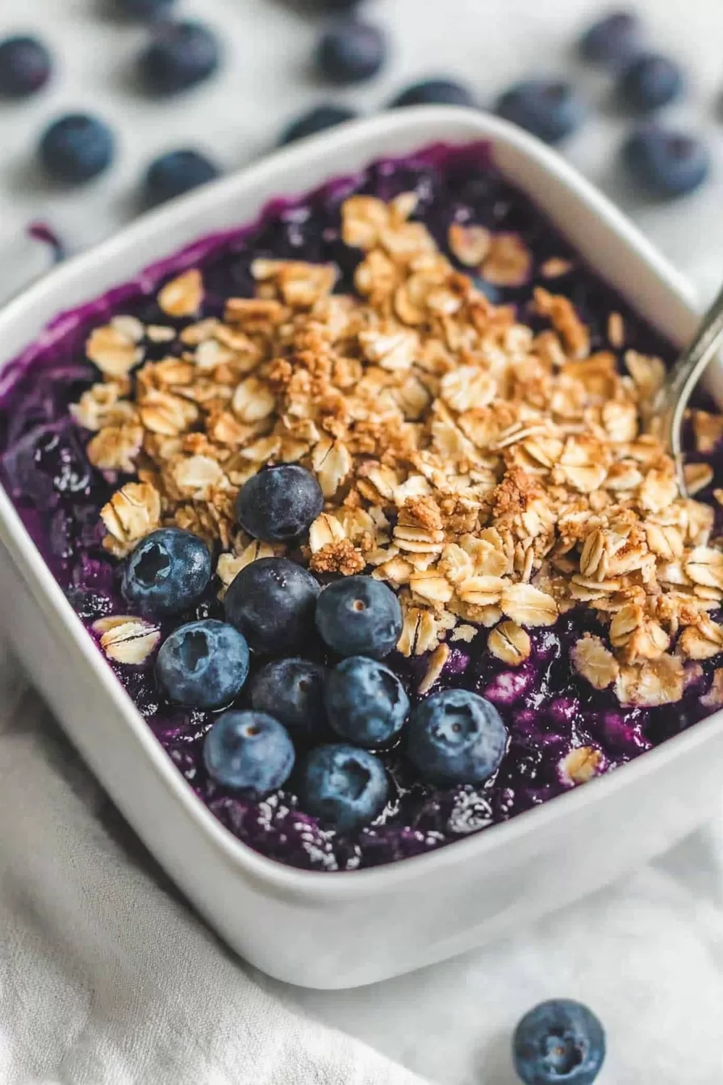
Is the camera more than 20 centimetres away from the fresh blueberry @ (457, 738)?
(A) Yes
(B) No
(A)
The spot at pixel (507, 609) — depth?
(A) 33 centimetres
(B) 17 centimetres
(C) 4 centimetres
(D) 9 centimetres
(A)
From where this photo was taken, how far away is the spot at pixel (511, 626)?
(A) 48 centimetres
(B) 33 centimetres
(B)
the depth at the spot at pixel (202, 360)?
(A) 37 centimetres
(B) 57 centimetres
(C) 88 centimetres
(A)
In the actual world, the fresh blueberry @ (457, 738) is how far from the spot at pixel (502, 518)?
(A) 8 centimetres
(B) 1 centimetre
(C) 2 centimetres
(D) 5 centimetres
(D)
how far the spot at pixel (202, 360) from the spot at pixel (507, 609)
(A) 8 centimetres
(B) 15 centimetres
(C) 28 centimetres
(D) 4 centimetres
(A)
